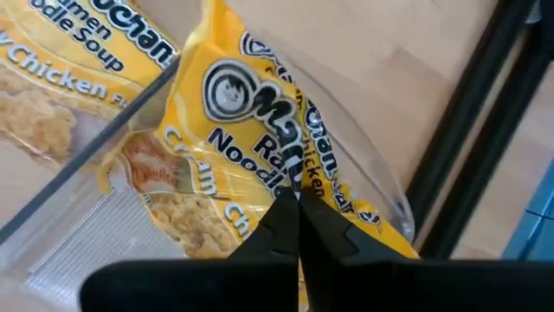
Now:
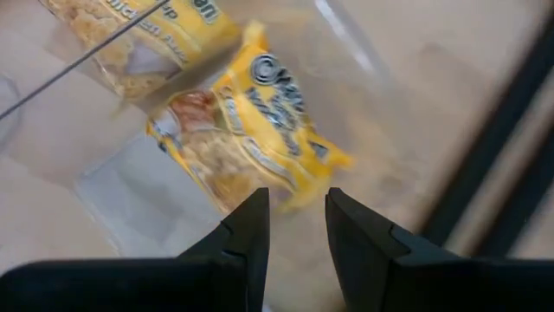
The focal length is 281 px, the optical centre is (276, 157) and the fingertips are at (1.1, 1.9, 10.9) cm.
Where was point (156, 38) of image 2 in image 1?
[102, 102]
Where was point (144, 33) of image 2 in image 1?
[84, 99]
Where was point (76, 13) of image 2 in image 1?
out of view
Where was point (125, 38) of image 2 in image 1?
[62, 111]
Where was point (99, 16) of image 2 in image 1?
[15, 91]
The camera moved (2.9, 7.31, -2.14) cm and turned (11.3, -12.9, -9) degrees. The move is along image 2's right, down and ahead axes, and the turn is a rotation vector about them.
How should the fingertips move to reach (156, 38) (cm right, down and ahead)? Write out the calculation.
Same point in image 1: (102, 102)
Lens distortion: small
With the camera's turn undone = (102, 102) rotated by (-11.3, 12.9, 9) degrees = (188, 142)
Shift in y = 142 − 38 = 104 px
Pixels from centre = 142 − 157 = -15 px
Depth = (focal length × move down − pixels from centre × move ahead) ÷ shift = (281 × 7.31 − (-15) × (-2.14)) ÷ 104 = (2054.11 − 32.1) ÷ 104 = 2022.01 ÷ 104 = 19.4 cm
Right of the camera = (x − centre x) × depth ÷ focal length = (156 − 276) × 19.4 ÷ 281 = -8.3 cm
Down from the camera = (y − centre y) × depth ÷ focal length = (38 − 157) × 19.4 ÷ 281 = -8.2 cm
Offset = (right, down, depth) − fingertips = (-8.3, -8.2, 19.4) − (1.1, 1.9, 10.9) = (-9.4, -10.1, 8.5) cm
Between the fingers? no
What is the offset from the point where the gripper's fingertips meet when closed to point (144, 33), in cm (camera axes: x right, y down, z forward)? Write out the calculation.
Same point in image 1: (84, 99)
Lens distortion: small
With the camera's turn undone = (84, 99) rotated by (-11.3, 12.9, 9) degrees = (175, 138)
Shift in y = 138 − 33 = 105 px
Pixels from centre = 138 − 157 = -19 px
Depth = (focal length × move down − pixels from centre × move ahead) ÷ shift = (281 × 7.31 − (-19) × (-2.14)) ÷ 105 = (2054.11 − 40.66) ÷ 105 = 2013.45 ÷ 105 = 19.2 cm
Right of the camera = (x − centre x) × depth ÷ focal length = (144 − 276) × 19.2 ÷ 281 = -9.0 cm
Down from the camera = (y − centre y) × depth ÷ focal length = (33 − 157) × 19.2 ÷ 281 = -8.5 cm
Offset = (right, down, depth) − fingertips = (-9.0, -8.5, 19.2) − (1.1, 1.9, 10.9) = (-10.1, -10.4, 8.3) cm
Between the fingers? no
